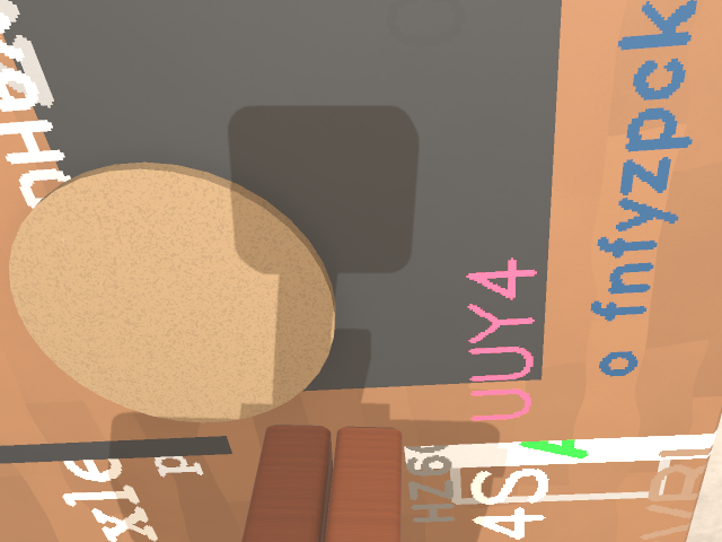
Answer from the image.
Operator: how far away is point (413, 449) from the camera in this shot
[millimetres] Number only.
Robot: 244
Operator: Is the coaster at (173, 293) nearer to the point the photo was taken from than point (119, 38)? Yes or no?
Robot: no
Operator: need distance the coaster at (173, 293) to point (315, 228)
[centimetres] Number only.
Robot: 5
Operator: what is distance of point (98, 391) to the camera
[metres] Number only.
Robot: 0.23
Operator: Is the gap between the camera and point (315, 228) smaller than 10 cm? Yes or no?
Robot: no
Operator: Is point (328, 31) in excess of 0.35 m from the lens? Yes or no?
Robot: no
